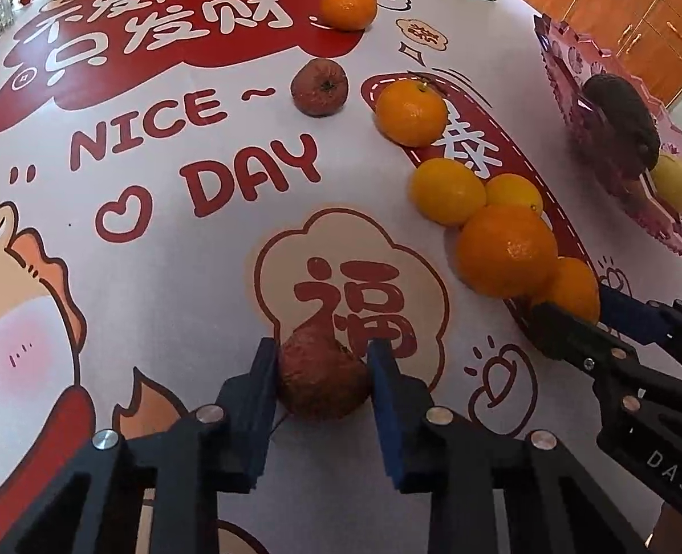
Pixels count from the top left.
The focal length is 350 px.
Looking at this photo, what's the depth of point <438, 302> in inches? 6.0 in
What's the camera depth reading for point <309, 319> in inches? 5.4 in
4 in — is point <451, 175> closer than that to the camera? no
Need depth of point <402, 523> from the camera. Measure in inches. 4.5 in
